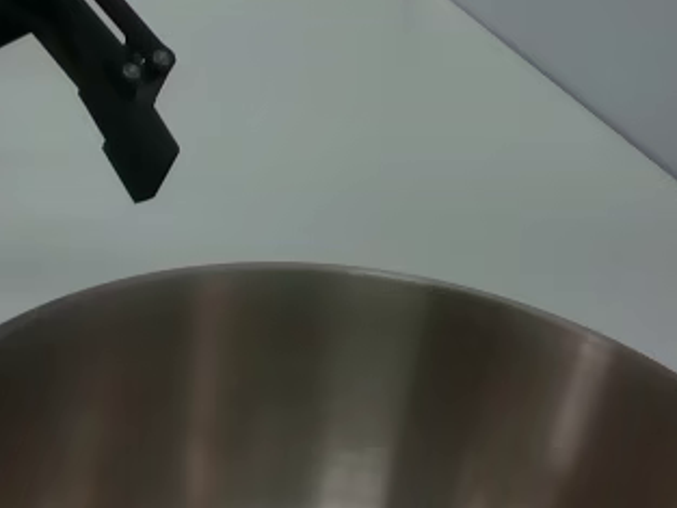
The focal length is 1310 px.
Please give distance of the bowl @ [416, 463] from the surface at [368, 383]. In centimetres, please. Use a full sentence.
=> The straight-line distance between the bowl @ [416, 463] and the surface at [368, 383] is 2.6 centimetres.
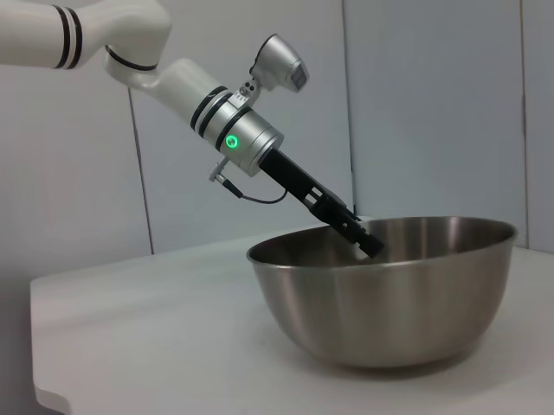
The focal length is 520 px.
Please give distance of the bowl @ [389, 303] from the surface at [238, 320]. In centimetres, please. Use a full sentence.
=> The straight-line distance between the bowl @ [389, 303] and the surface at [238, 320] is 22.7 centimetres.
